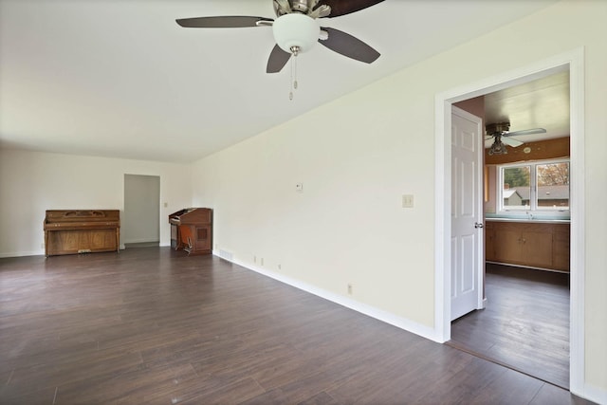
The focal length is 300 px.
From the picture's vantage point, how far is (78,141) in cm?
564

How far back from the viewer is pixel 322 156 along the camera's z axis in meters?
3.66

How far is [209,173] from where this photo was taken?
734cm

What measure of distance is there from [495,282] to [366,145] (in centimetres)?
314

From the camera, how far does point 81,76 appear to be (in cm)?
278

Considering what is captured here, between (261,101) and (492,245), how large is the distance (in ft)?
17.2

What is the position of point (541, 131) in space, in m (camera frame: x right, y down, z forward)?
(3.43, -1.03, 4.29)

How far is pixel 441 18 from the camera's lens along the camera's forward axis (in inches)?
77.8

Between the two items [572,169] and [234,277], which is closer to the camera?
[572,169]

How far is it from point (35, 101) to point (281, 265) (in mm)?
3610

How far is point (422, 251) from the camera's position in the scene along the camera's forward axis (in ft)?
8.45

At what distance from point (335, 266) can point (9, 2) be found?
3335 millimetres

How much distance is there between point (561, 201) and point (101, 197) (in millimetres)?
10004

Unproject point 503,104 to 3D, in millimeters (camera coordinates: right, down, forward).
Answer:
(2483, -1215, 3703)

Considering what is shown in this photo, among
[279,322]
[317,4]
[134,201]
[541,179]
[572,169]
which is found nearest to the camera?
[317,4]

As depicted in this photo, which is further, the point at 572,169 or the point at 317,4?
the point at 572,169

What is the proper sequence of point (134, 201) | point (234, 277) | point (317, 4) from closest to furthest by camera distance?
point (317, 4) < point (234, 277) < point (134, 201)

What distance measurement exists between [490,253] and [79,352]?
654 centimetres

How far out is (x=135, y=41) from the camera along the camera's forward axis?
221 cm

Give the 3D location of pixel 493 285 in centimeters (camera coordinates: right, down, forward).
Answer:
(272, 118, 427)

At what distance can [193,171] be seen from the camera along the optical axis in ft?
27.8

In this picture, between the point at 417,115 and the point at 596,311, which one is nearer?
the point at 596,311

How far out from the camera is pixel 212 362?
2.15 metres
